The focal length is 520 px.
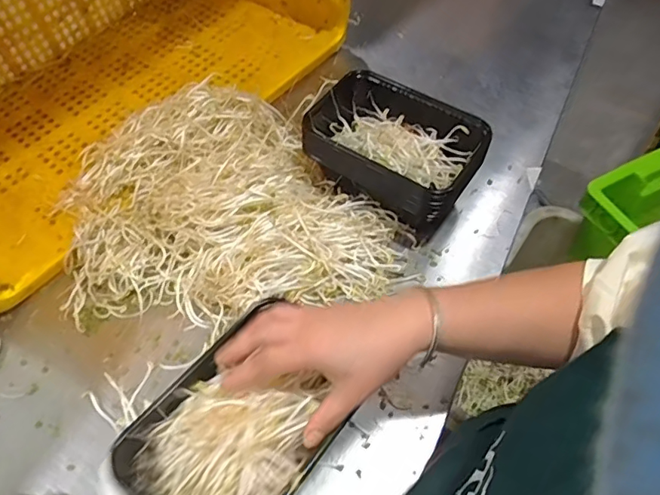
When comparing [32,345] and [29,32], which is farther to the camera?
[29,32]

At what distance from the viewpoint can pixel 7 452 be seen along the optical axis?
1.567 feet

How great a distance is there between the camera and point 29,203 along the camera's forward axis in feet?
1.965

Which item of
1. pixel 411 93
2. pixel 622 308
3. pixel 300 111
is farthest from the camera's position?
pixel 300 111

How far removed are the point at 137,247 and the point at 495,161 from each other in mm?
446

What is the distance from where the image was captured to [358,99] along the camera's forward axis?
0.627 meters

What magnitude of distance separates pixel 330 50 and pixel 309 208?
0.302 m

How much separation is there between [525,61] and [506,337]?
54.0 cm

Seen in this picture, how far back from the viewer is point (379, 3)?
3.616 ft

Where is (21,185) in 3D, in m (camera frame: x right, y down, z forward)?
(-0.368, -0.074, 0.618)

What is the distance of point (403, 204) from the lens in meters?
0.540

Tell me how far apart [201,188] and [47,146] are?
0.800ft

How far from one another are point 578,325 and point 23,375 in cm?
50.8

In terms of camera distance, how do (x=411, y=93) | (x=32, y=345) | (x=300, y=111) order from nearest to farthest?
(x=32, y=345) < (x=411, y=93) < (x=300, y=111)

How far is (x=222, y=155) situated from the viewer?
24.25 inches

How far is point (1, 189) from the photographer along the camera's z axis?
618mm

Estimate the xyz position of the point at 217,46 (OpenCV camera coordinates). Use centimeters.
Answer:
(-16.5, -29.5, 76.0)

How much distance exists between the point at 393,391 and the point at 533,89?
0.498m

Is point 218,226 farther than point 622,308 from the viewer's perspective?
Yes

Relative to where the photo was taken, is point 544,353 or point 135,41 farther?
point 135,41

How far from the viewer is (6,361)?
0.521 m

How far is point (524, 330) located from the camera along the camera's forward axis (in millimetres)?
375

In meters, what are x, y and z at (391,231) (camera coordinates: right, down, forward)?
(0.069, -0.018, 0.582)
